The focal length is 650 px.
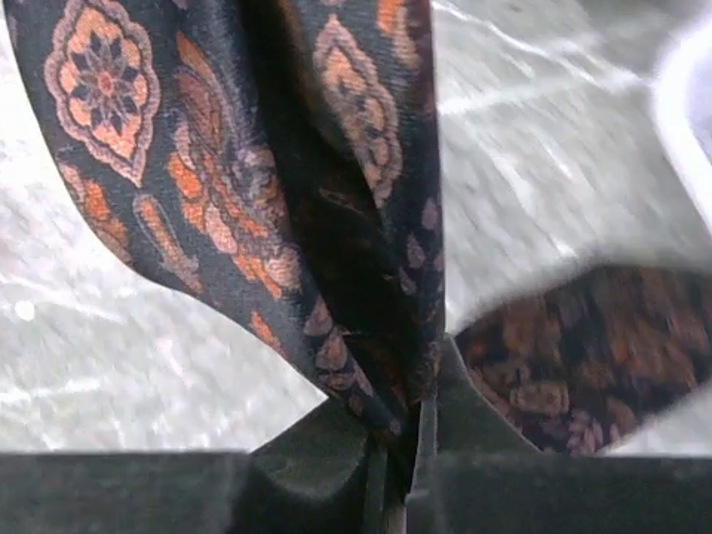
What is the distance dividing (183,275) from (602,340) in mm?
292

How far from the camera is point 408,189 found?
0.098m

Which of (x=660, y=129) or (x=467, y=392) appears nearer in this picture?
(x=467, y=392)

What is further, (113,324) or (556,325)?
(113,324)

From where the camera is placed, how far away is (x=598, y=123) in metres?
0.353

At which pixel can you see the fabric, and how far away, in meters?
[246, 135], 0.099 meters

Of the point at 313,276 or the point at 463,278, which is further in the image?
the point at 463,278

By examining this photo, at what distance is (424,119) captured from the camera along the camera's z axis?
0.310 ft

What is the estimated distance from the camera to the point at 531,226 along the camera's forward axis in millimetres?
360

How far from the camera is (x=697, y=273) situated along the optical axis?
1.142ft

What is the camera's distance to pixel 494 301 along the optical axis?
1.191ft

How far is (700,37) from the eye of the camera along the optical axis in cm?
24.7

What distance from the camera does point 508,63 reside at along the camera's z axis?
1.172 ft

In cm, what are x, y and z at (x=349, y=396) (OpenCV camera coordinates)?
(-0.1, 2.0, 9.9)

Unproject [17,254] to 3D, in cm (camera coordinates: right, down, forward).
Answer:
(-18.9, -0.7, 39.0)

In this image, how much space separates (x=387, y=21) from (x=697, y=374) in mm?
335

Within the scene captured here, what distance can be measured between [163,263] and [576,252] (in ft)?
0.941

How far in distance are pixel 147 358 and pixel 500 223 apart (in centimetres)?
21.5
